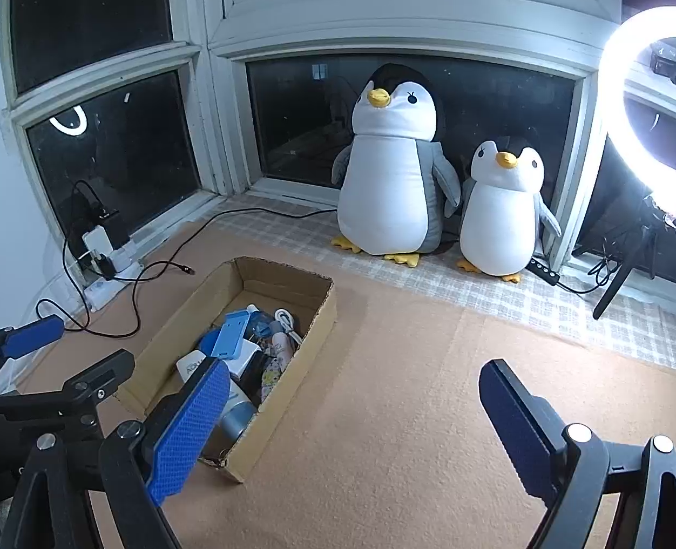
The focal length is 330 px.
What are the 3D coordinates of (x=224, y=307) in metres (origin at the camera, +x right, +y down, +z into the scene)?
(-0.164, 0.049, 0.464)

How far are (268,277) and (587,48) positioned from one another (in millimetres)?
543

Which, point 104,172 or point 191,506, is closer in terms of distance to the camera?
point 191,506

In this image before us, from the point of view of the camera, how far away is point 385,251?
527 mm

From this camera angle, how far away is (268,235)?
0.621m

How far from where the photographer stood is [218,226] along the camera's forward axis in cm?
66.0

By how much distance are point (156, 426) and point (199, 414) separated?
0.017m

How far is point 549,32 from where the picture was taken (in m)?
0.276

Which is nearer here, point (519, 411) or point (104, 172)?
point (519, 411)

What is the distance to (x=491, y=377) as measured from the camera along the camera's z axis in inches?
3.90

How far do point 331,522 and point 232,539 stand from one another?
98 millimetres

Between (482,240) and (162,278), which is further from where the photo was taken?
(162,278)

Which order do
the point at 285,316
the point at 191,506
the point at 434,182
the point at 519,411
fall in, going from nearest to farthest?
1. the point at 519,411
2. the point at 191,506
3. the point at 285,316
4. the point at 434,182

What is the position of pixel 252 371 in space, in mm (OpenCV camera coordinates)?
(-99, 112, 367)

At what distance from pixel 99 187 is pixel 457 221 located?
696 millimetres

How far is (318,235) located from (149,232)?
0.369m

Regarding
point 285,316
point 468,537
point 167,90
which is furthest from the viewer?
point 167,90

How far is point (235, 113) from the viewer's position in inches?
25.71

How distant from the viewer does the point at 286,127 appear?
671 mm

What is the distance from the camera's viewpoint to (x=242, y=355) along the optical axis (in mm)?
373

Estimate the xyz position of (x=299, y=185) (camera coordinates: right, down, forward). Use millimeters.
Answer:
(-86, -199, 729)

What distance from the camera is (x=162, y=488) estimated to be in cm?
6.4

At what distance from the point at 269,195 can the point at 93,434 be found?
2.278 ft
